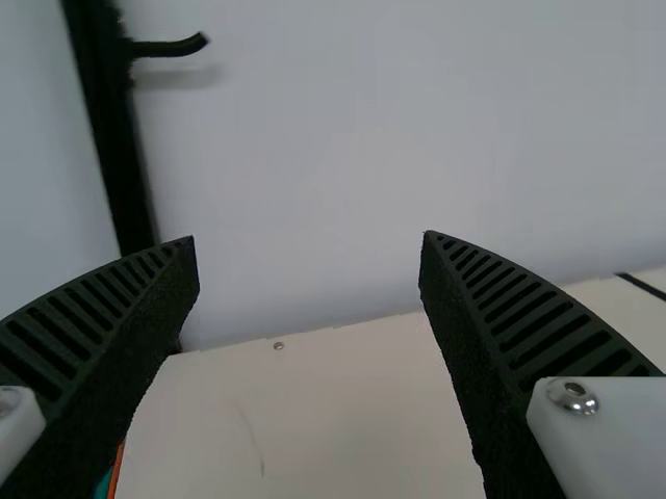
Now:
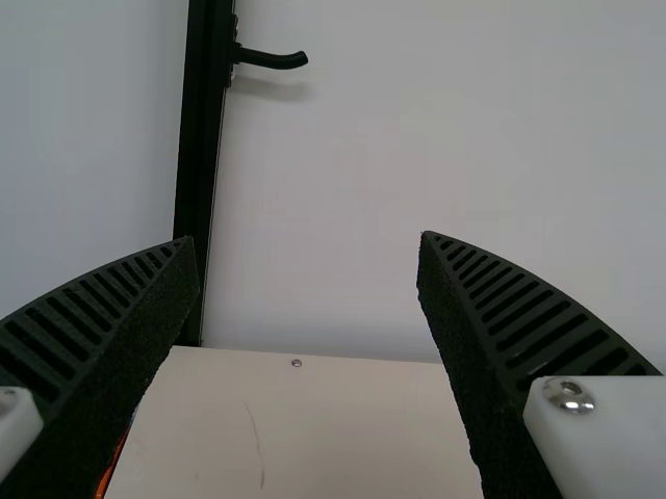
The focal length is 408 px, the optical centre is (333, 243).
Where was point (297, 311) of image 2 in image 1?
[268, 296]
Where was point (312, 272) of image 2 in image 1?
[273, 255]
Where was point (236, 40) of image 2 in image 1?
[123, 34]
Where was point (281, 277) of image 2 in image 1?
[243, 266]
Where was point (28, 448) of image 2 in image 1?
on the gripper
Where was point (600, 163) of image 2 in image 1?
[533, 77]
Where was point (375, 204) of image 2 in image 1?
[318, 171]
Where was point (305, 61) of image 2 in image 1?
[205, 42]
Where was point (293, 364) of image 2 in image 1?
[276, 347]
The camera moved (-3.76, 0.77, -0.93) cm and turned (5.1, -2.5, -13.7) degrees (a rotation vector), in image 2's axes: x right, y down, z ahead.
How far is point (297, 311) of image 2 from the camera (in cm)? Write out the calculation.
Same point in image 1: (268, 296)
Lens distortion: small
With the camera's turn undone = (268, 296) rotated by (-5.1, 2.5, 13.7) degrees = (270, 318)
Parallax in x = 270 − 297 = -27 px
Pixels from centre = 270 − 333 = -63 px
Depth = (focal length × move right − pixels from centre × move ahead) / parallax = (408 × (-3.76) − (-63) × (-0.93)) / (-27) = (-1534.08 − 58.59) / (-27) = -1592.67 / (-27) = 59.0 cm
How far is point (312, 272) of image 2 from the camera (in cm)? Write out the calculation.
Same point in image 1: (273, 255)
Lens distortion: small
With the camera's turn undone = (273, 255) rotated by (-5.1, 2.5, 13.7) degrees = (285, 279)
Parallax in x = 285 − 312 = -27 px
Pixels from centre = 285 − 333 = -48 px
Depth = (focal length × move right − pixels from centre × move ahead) / parallax = (408 × (-3.76) − (-48) × (-0.93)) / (-27) = (-1534.08 − 44.64) / (-27) = -1578.72 / (-27) = 58.5 cm
